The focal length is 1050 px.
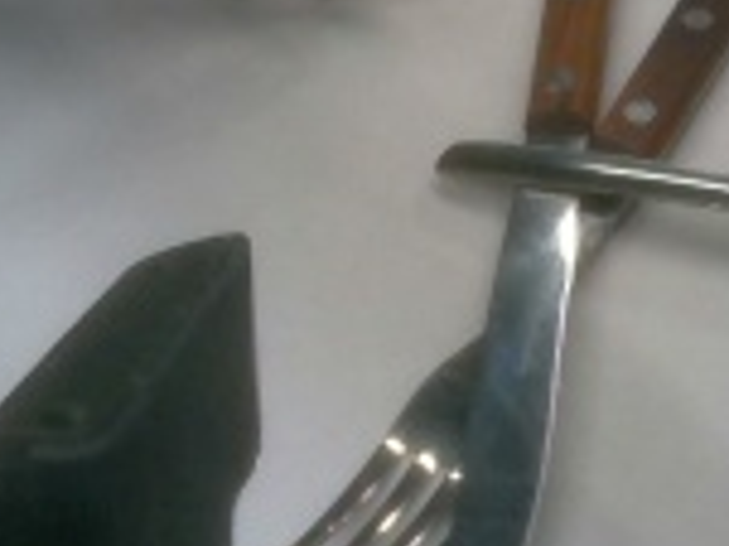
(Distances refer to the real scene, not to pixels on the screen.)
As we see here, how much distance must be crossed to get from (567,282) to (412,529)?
0.163ft

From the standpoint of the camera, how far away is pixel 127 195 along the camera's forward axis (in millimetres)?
234

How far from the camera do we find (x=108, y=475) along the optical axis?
0.07 m

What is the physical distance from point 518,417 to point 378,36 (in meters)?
0.11

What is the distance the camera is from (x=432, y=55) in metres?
0.23

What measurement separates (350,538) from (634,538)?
47 millimetres

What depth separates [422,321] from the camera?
0.644ft

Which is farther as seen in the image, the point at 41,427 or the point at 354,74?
the point at 354,74

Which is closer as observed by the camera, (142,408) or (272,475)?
(142,408)

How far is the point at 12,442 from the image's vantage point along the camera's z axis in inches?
2.72

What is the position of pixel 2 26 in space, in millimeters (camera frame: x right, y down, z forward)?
(-92, -64, 278)

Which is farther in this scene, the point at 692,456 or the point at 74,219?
the point at 74,219

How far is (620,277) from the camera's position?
190 millimetres

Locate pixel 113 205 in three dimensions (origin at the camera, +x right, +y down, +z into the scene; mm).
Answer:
(-53, -15, 234)

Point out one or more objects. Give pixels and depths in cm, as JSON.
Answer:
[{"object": "fork", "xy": [393, 533], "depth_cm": 17.3}, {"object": "knife", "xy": [523, 355], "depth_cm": 17.8}]

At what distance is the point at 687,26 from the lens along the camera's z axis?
0.20 m

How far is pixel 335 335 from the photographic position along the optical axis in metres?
0.20
